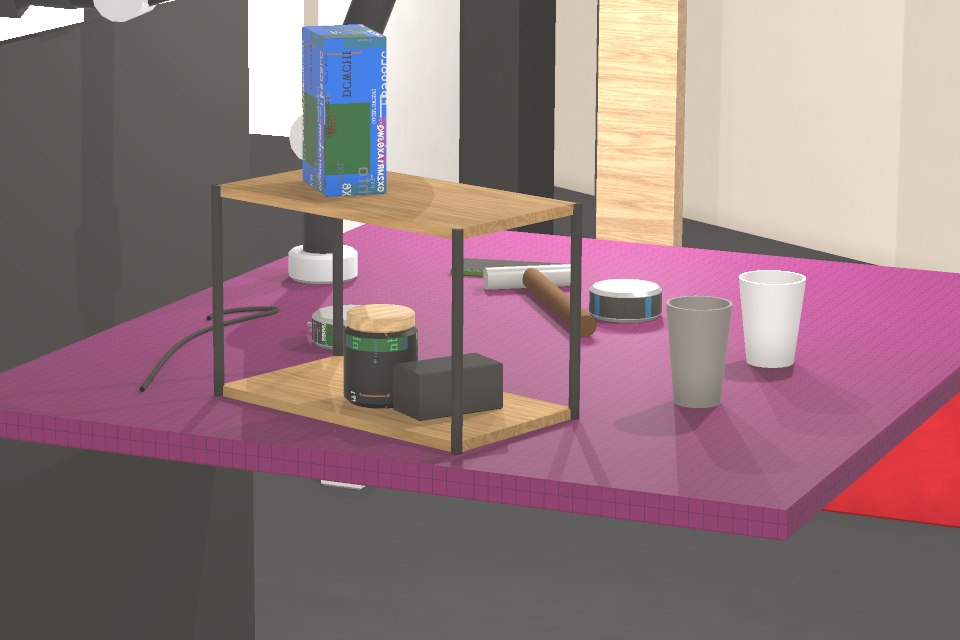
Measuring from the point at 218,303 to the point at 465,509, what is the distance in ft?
6.53

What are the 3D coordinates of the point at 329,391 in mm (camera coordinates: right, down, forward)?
(-157, 75, 3237)

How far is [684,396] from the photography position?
10.578 ft

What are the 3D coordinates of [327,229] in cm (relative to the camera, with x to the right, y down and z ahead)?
(-18.6, -11.0, 378.8)

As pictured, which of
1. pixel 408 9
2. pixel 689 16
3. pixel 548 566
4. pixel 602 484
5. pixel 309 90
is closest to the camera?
pixel 602 484

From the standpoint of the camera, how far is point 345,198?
3.15m

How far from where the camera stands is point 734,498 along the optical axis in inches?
114.25

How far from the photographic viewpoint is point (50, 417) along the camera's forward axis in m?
3.17

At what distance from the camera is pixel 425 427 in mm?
3099

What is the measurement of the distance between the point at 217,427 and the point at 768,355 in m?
0.64

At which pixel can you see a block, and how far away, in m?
[433, 386], 3.122 m

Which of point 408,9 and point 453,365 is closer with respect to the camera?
point 453,365

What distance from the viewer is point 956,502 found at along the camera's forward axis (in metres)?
5.08

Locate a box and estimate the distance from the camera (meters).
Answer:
(344, 109), 3.138 meters

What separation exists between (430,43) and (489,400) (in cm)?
227.5

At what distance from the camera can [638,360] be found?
3422 mm

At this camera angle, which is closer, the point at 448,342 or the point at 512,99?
the point at 448,342

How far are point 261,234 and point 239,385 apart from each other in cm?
414.2

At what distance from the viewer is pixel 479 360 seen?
3.17 m
